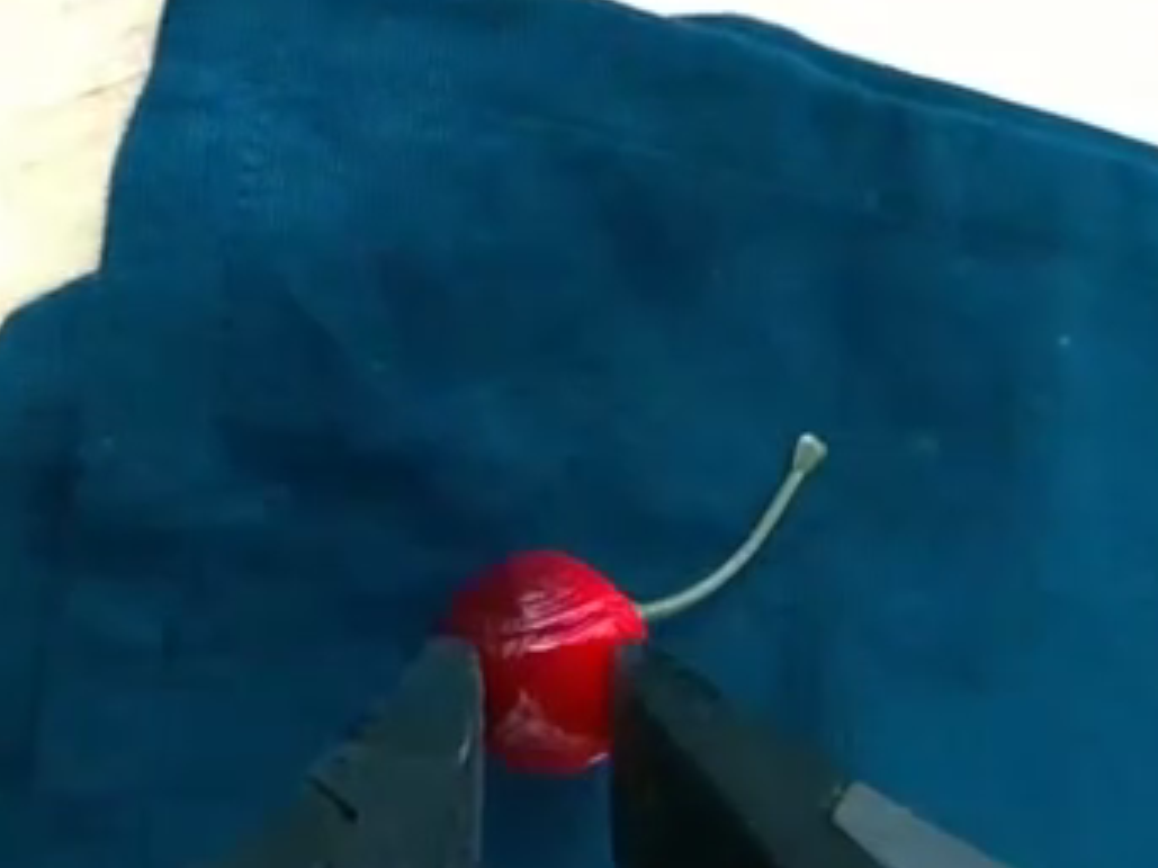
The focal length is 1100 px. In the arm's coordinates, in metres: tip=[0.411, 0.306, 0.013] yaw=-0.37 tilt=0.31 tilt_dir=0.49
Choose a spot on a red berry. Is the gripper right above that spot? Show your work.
Red berry: at (541, 656)
Where the gripper would land: (559, 696)
Gap right in the picture ≈ -0.002 m
Gap up in the picture ≈ 0.003 m
Picture right, in the arm's axes = (cos(yaw), sin(yaw)) = (cos(-0.37), sin(-0.37)) = (0.932, -0.362)
Picture up, in the arm's axes = (-sin(yaw), cos(yaw)) = (0.362, 0.932)
Move = gap right × picture right + gap up × picture up = -0.002 × (0.932, -0.362) + 0.003 × (0.362, 0.932) = (-0.001, 0.004) m
New position = tip + move = (0.411, 0.306) + (-0.001, 0.004) = (0.410, 0.310) m
Length of the move = √((-0.001)² + 0.004²) = 0.004 m
Lined up (within 0.02 m)? 0.004 < 0.02, so yes
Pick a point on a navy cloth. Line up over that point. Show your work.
Navy cloth: at (1065, 396)
Where the gripper would land: (559, 696)
Gap right in the picture ≈ 0.064 m
Gap up in the picture ≈ 0.029 m
Picture right, in the arm's axes = (cos(yaw), sin(yaw)) = (cos(-0.37), sin(-0.37)) = (0.932, -0.362)
Picture up, in the arm's axes = (-sin(yaw), cos(yaw)) = (0.362, 0.932)
Move = gap right × picture right + gap up × picture up = 0.064 × (0.932, -0.362) + 0.029 × (0.362, 0.932) = (0.070, 0.004) m
New position = tip + move = (0.411, 0.306) + (0.070, 0.004) = (0.481, 0.310) m
Length of the move = √(0.070² + 0.004²) = 0.070 m
Lined up to begin with (within 0.02 m)? 0.070 ≥ 0.02, so no
